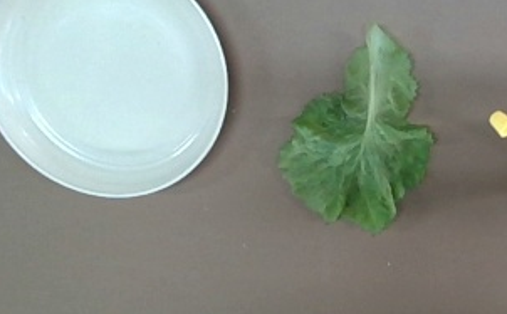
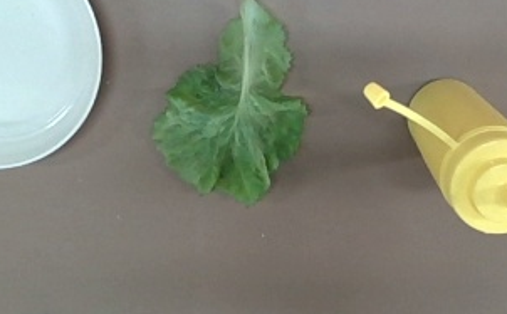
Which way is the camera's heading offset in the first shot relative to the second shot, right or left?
left
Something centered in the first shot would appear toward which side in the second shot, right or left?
left
